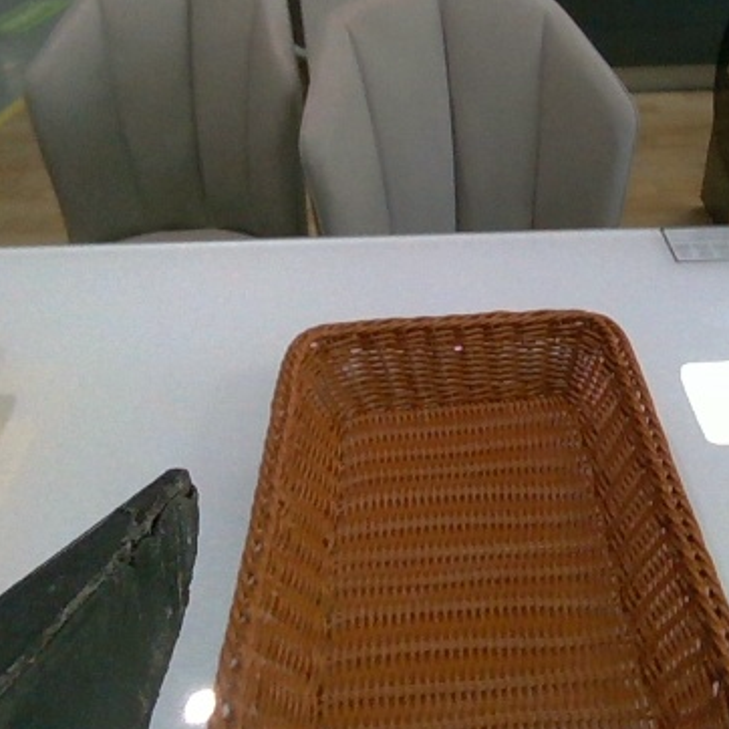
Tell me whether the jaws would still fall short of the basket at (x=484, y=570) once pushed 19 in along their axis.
No.

